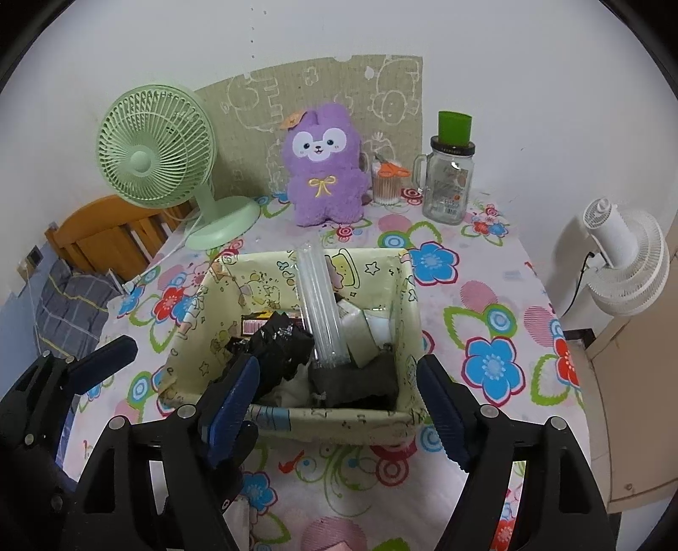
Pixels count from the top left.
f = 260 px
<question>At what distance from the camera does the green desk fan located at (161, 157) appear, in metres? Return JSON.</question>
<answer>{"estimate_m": 0.265}</answer>
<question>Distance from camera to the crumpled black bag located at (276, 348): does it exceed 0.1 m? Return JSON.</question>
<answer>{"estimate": true}</answer>
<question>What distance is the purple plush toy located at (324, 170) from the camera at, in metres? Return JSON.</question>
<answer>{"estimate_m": 0.383}</answer>
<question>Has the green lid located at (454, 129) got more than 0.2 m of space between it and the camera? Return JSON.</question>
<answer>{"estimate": true}</answer>
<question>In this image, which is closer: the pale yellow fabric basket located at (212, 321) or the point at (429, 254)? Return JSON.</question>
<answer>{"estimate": "pale yellow fabric basket located at (212, 321)"}</answer>
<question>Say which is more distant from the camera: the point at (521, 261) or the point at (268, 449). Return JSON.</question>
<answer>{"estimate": "point at (521, 261)"}</answer>
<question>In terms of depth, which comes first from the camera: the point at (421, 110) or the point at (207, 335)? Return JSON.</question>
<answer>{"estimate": "point at (207, 335)"}</answer>
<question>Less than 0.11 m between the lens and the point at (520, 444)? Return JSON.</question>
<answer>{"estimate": true}</answer>
